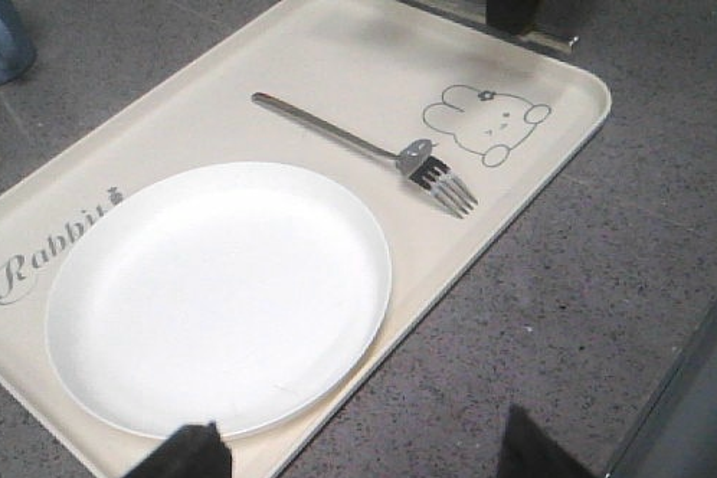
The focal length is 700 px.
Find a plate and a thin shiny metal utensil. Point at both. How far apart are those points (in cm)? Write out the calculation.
Plate: pixel (225, 295), depth ≈ 39.0 cm
Thin shiny metal utensil: pixel (413, 161), depth ≈ 42.6 cm
Gap in the image plane ≈ 13.4 cm
Depth gap = 42.6 - 39.0 = 3.6 cm
Straight-line distance = sqrt(gap in the image plane^2 + depth gap^2) = sqrt(13.4^2 + 3.6^2) = 13.9 cm
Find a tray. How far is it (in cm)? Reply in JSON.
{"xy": [385, 68], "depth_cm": 50.2}
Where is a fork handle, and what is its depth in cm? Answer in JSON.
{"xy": [264, 100], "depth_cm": 49.2}
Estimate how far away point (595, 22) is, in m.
0.51
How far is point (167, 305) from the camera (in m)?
0.39
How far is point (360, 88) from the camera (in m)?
0.49
